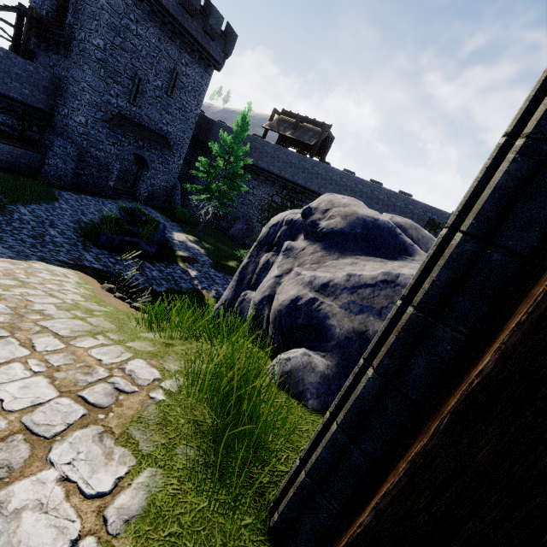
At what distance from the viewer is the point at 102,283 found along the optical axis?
8.35 metres

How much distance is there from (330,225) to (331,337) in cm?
211

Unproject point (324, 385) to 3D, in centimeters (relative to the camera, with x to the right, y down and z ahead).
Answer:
(52, 114, 278)

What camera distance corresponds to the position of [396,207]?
22594mm

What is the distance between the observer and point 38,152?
19.2m

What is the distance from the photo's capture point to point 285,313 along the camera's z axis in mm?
3379

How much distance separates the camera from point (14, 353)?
216cm

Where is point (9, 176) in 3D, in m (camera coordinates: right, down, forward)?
(-15.97, -5.87, 16.56)

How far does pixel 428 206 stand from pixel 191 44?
918 inches

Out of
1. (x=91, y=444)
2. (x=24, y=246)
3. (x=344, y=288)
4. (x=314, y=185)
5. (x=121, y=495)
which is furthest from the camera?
(x=314, y=185)

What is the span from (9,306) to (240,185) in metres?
21.0

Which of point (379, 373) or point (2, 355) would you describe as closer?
point (379, 373)

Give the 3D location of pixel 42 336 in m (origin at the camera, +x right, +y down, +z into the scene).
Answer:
(-2.11, 0.57, 2.50)

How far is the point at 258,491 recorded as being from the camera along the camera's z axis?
156 cm

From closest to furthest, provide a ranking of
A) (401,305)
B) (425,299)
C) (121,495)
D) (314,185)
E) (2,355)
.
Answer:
(425,299) < (401,305) < (121,495) < (2,355) < (314,185)

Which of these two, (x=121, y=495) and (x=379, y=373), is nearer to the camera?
(x=379, y=373)

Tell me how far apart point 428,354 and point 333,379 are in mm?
1858

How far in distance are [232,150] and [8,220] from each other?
48.8 feet

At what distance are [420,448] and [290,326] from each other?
230 centimetres

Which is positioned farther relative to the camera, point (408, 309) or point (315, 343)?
point (315, 343)

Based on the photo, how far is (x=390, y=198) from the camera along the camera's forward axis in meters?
22.8

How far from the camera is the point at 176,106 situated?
2423 cm

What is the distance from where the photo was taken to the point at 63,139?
63.4 feet
